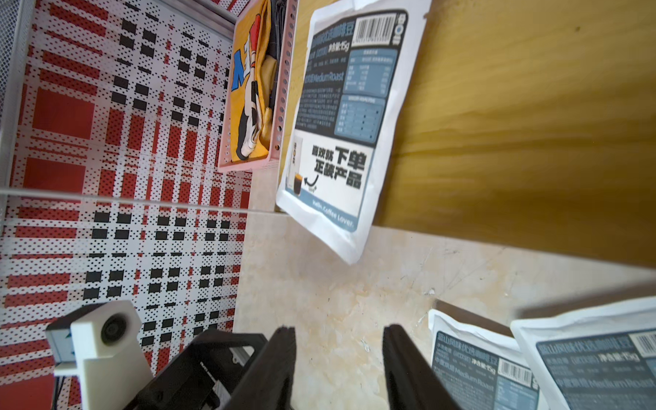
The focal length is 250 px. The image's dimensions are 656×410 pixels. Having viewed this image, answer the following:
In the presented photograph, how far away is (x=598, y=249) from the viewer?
0.215 feet

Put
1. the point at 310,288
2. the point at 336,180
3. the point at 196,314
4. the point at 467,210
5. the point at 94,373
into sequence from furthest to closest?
the point at 196,314 > the point at 310,288 > the point at 94,373 > the point at 336,180 > the point at 467,210

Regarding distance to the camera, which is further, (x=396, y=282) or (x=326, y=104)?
(x=396, y=282)

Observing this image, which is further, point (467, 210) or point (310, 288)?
point (310, 288)

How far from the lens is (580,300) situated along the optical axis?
0.178 m

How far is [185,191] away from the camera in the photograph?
600 millimetres

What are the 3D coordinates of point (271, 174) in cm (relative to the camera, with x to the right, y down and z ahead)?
(-12.6, -6.4, 56.2)

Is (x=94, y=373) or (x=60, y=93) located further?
(x=60, y=93)

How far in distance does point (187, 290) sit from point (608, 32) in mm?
730

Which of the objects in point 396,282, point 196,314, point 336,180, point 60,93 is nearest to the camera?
point 336,180

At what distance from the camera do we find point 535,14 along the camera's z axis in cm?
8.4

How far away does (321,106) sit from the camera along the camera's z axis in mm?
144

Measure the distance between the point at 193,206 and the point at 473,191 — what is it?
2.109ft

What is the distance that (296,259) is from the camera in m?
0.454

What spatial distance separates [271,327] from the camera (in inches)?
19.33

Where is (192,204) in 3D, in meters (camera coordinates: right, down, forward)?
(-0.328, -0.001, 0.611)

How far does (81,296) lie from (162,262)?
0.448ft

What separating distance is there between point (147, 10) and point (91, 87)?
195 mm

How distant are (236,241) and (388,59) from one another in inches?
25.80

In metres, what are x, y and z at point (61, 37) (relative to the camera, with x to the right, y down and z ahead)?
(-0.481, -0.282, 0.460)

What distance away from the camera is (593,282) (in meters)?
0.174

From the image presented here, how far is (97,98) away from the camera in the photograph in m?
0.494

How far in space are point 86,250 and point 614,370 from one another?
29.18 inches
